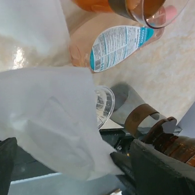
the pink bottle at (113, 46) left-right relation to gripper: right
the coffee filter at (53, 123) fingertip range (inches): 0.9
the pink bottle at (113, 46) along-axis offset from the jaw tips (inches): 7.5
